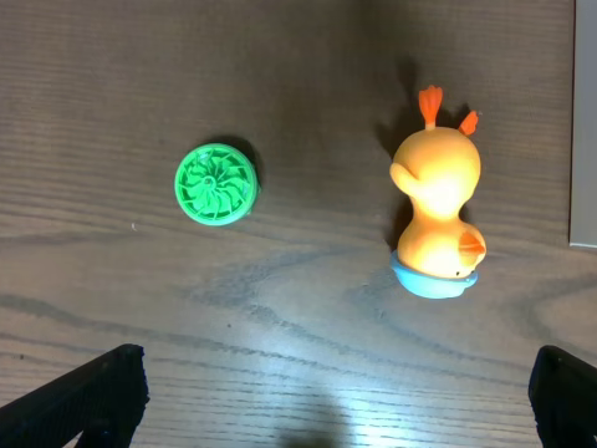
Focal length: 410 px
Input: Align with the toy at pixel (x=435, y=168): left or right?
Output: Hmm, right.
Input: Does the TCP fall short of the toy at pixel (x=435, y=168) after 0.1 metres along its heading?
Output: Yep.
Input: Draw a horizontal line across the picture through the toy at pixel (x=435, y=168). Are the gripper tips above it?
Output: Nope.
